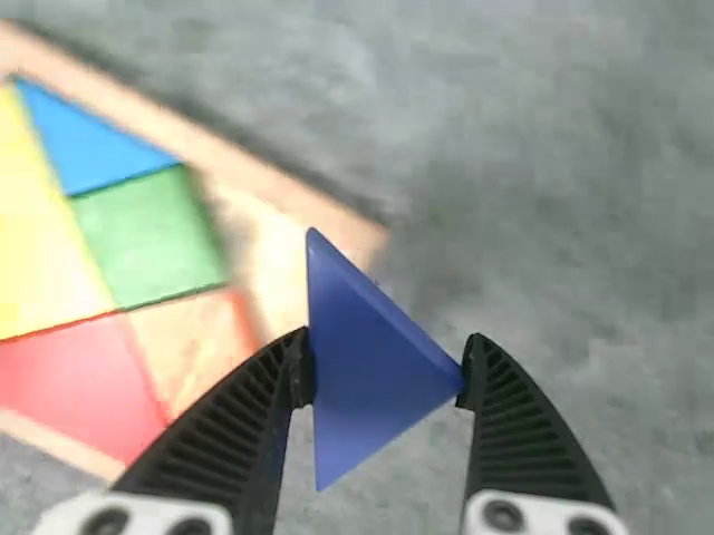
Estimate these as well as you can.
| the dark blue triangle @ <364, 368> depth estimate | 4.7 inches |
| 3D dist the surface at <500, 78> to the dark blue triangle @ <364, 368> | 3.6 inches |
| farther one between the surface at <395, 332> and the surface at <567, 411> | the surface at <567, 411> |
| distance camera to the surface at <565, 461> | 3.4 inches |
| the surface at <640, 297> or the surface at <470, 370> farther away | the surface at <640, 297> |
